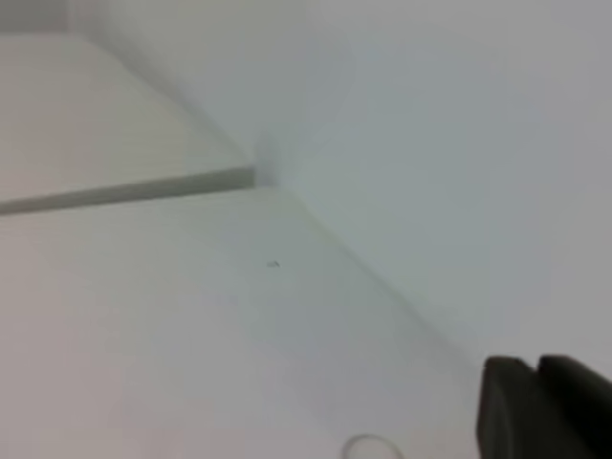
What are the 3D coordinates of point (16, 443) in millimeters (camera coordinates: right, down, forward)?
(-136, 96, 287)

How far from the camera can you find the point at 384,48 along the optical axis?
1.239ft

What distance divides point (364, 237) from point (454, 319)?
9.3 centimetres

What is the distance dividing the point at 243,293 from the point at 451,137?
0.175 m

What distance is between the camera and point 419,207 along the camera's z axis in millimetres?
377

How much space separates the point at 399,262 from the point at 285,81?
181 millimetres

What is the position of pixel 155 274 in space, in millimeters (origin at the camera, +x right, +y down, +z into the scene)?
(-100, 20, 414)

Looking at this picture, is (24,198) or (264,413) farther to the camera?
(24,198)

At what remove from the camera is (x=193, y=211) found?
49.0 centimetres

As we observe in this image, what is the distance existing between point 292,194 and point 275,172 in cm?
2.8

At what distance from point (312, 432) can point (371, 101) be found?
21.9 cm

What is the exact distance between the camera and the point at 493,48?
0.313 meters

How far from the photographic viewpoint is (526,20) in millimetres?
295

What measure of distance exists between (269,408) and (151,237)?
185 mm

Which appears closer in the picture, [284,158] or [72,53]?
[284,158]

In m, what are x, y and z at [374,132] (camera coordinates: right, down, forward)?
(0.054, -0.078, 0.399)

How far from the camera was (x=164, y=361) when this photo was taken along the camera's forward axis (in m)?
0.346

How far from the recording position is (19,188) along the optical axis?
1.552 ft

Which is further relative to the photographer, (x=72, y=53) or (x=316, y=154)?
(x=72, y=53)

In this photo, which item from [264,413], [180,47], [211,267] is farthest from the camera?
[180,47]

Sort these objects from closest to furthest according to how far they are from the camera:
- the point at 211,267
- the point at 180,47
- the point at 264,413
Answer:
the point at 264,413, the point at 211,267, the point at 180,47

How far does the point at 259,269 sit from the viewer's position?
1.433 ft

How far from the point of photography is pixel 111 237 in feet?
1.453
